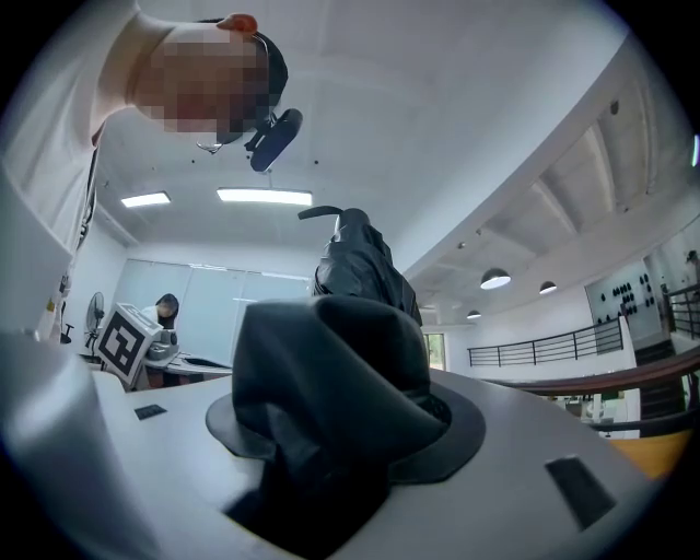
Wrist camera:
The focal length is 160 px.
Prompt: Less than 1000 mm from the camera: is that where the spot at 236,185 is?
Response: nope

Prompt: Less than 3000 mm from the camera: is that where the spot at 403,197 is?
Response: yep

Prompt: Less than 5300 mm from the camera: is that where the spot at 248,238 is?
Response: yep

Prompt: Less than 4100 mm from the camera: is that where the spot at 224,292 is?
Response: yep

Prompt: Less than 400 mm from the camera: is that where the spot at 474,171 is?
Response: nope

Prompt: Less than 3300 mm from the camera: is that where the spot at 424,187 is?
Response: yep

